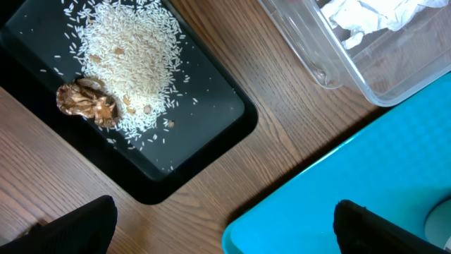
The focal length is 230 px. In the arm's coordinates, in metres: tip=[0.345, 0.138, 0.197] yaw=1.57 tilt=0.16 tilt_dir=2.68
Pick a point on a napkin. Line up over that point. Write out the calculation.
Napkin: at (373, 14)
Where the gripper would land: (214, 104)
Error right in the picture ≈ 0.160 m
Error up in the picture ≈ 0.102 m
Picture right, in the arm's axes = (cos(yaw), sin(yaw)) = (cos(1.57), sin(1.57)) = (0.001, 1.000)
Picture up, in the arm's axes = (-sin(yaw), cos(yaw)) = (-1.000, 0.001)
Move = error right × picture right + error up × picture up = 0.160 × (0.001, 1.000) + 0.102 × (-1.000, 0.001) = (-0.102, 0.160) m
Goal = tip + move = (0.345, 0.138) + (-0.102, 0.160) = (0.243, 0.298) m
Distance to move = √((-0.102)² + 0.160²) = 0.190 m
Lined up before the move (within 0.02 m)? 0.190 ≥ 0.02, so no
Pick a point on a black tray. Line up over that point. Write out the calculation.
Black tray: at (204, 121)
Where the gripper would land: (214, 104)
Error right in the picture ≈ -0.013 m
Error up in the picture ≈ -0.021 m
Picture right, in the arm's axes = (cos(yaw), sin(yaw)) = (cos(1.57), sin(1.57)) = (0.001, 1.000)
Picture up, in the arm's axes = (-sin(yaw), cos(yaw)) = (-1.000, 0.001)
Move = error right × picture right + error up × picture up = -0.013 × (0.001, 1.000) + (-0.021) × (-1.000, 0.001) = (0.021, -0.013) m
Goal = tip + move = (0.345, 0.138) + (0.021, -0.013) = (0.366, 0.125) m
Distance to move = √(0.021² + (-0.013)²) = 0.025 m
Lined up before the move (within 0.02 m)? 0.025 ≥ 0.02, so no
